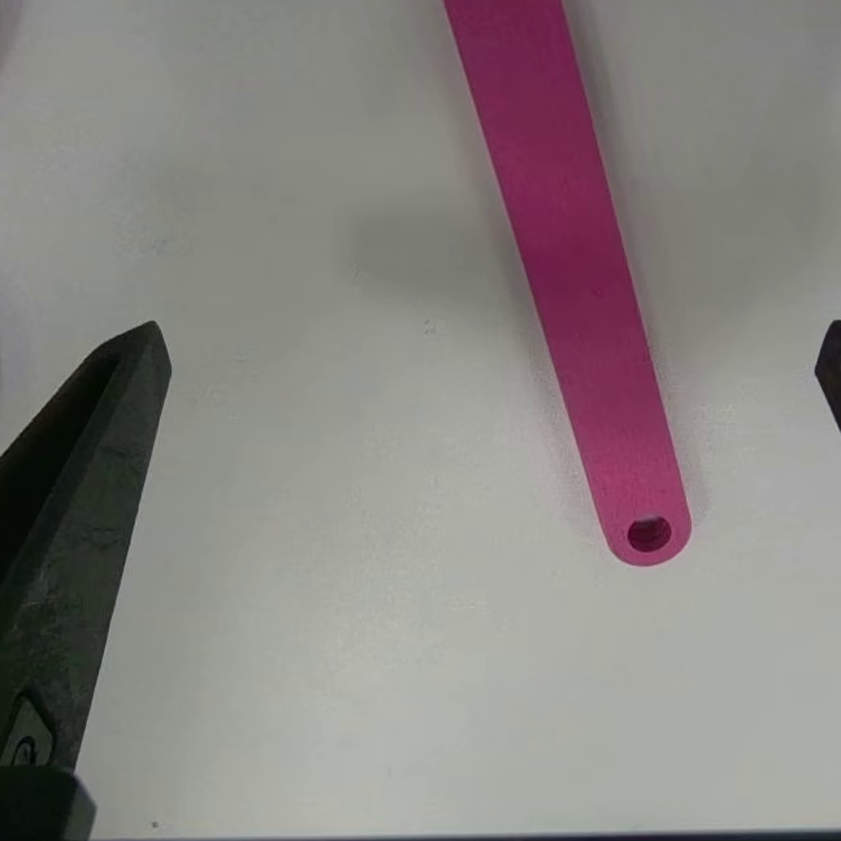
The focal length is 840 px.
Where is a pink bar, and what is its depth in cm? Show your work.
Location: (568, 251)
Endpoints: (518, 253), (619, 226)
Apparent size = sqrt((619 - 518)^2 + (253 - 226)^2) = 105 px
True size ≈ 1.8 cm
Depth = focal length * true size / apparent size = 840 * 1.8 / 105 = 14.4 cm
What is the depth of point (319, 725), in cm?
20.4
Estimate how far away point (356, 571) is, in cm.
18.5
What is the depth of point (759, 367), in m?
0.166
